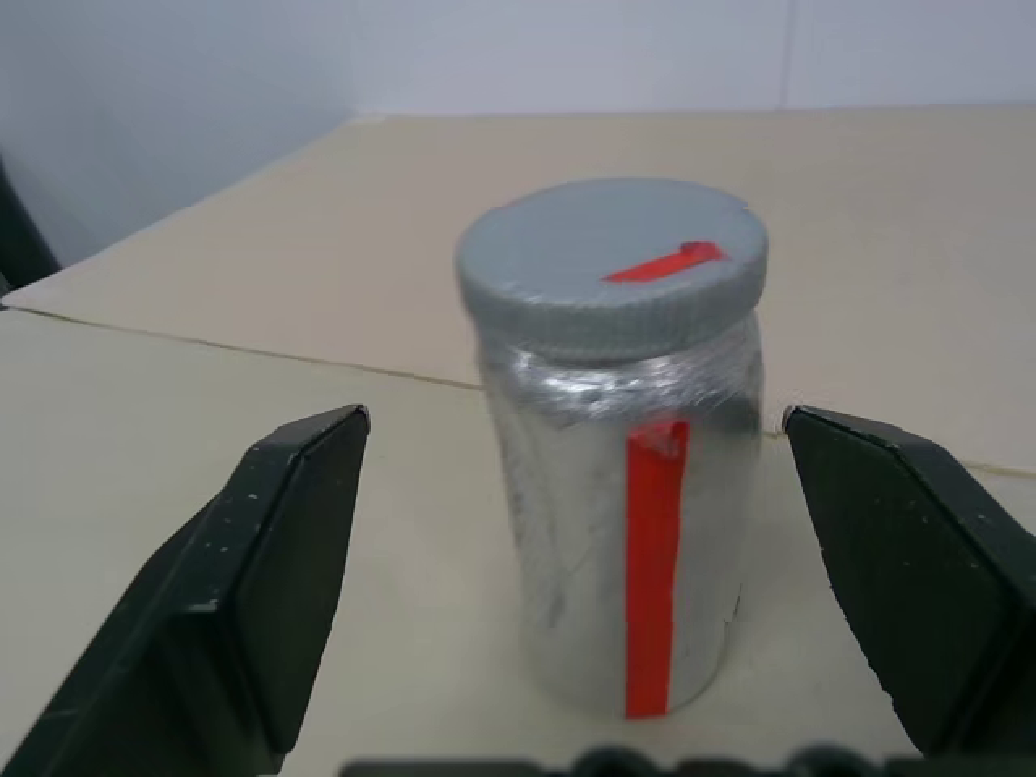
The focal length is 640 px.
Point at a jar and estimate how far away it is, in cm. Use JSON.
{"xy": [624, 488], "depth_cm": 10.0}
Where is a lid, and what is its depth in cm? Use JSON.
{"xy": [611, 264], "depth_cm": 9.5}
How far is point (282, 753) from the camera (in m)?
0.070
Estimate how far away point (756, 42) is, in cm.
45.5
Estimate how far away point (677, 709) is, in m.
0.136
